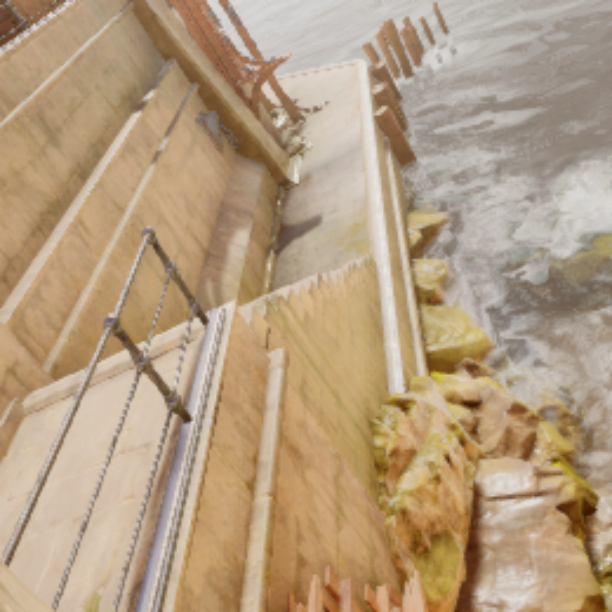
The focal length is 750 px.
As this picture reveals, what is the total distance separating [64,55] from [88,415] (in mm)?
7580

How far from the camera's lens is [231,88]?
16.8 meters

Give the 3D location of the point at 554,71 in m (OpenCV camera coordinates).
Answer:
(6.76, -6.49, 20.30)

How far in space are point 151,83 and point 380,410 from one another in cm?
865

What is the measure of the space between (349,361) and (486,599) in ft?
9.08

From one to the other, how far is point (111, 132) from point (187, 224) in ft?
6.60

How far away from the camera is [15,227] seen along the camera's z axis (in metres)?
8.85

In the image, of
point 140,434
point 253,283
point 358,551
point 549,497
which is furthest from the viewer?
point 253,283

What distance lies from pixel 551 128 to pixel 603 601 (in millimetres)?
13010

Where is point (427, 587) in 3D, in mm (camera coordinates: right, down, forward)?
(1101, 2548, 7440)

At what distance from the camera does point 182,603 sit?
4.27 metres

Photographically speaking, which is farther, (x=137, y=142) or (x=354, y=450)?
(x=137, y=142)

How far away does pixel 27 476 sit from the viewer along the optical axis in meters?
5.96

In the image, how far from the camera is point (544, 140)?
1780cm

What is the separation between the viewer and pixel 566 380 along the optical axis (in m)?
11.1

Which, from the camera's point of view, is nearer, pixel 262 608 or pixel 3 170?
pixel 262 608

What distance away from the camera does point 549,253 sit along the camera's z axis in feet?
45.7

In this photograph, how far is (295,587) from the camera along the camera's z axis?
5514mm

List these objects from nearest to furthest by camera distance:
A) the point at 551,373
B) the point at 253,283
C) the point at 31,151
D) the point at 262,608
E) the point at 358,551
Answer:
1. the point at 262,608
2. the point at 358,551
3. the point at 31,151
4. the point at 551,373
5. the point at 253,283

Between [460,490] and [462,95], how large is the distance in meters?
16.6

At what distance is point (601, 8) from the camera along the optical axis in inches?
863

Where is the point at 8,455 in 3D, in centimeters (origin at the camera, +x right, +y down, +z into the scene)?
(-251, 121, 639)

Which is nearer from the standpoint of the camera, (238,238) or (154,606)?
(154,606)
